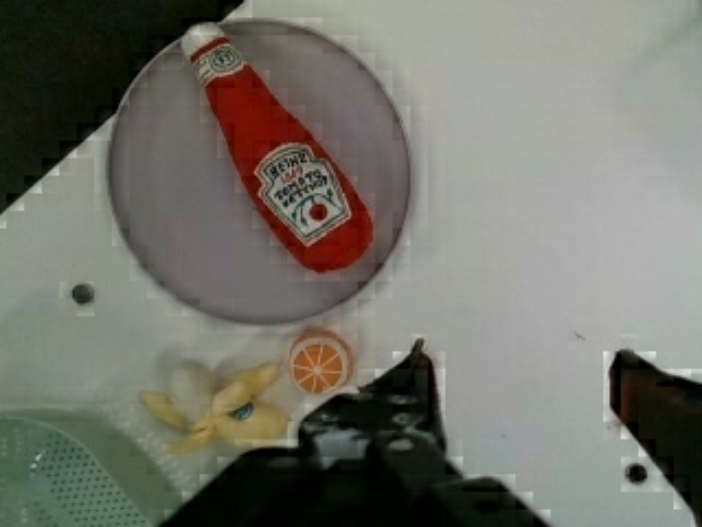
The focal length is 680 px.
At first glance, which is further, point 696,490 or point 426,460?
point 696,490

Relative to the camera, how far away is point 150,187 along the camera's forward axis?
0.558 m

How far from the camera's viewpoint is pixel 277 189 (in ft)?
1.678

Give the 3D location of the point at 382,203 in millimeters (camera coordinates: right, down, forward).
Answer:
(27, -51, 565)

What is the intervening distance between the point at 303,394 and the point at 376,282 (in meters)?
0.111

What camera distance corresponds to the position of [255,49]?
1.870 feet

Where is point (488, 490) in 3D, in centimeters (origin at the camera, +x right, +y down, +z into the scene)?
(1.7, 2.8, 8.3)

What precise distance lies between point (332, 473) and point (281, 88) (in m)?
0.493

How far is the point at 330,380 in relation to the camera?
56.4 centimetres

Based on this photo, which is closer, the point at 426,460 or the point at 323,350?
the point at 426,460

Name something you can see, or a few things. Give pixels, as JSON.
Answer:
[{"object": "white bench", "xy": [578, 220]}]

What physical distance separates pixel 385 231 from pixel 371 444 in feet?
1.503

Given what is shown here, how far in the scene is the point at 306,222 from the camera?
1.683ft

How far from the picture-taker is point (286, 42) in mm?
567

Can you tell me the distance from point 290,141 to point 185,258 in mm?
135

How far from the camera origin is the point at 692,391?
148 millimetres

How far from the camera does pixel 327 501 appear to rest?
10.4cm
